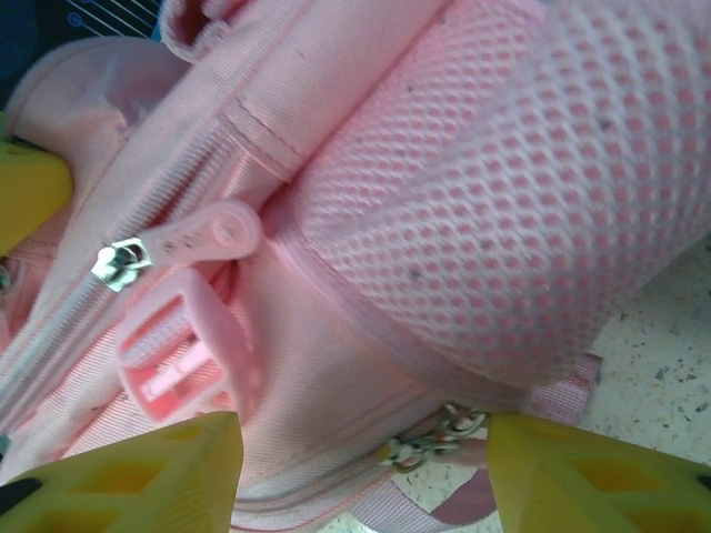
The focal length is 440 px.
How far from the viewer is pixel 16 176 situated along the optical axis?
0.122 meters

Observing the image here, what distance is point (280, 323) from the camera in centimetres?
9.9

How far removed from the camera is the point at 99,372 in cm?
11.6

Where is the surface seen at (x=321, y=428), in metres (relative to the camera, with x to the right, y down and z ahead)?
(-0.008, 0.037, 0.102)

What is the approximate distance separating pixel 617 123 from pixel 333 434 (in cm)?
8.3

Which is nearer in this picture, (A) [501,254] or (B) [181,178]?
(A) [501,254]

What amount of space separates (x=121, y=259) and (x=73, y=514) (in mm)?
61

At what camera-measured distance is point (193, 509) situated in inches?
2.73

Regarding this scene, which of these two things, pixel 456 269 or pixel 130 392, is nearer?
pixel 456 269

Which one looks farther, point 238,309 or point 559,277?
point 238,309

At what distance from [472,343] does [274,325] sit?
46 millimetres

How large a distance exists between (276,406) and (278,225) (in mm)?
43

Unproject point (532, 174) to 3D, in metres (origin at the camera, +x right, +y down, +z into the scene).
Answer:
(0.027, -0.015, 0.067)

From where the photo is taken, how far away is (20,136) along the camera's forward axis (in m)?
0.132

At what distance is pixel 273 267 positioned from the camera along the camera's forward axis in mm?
98

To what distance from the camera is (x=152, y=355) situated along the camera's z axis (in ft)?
0.343

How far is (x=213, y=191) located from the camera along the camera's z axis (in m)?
0.099
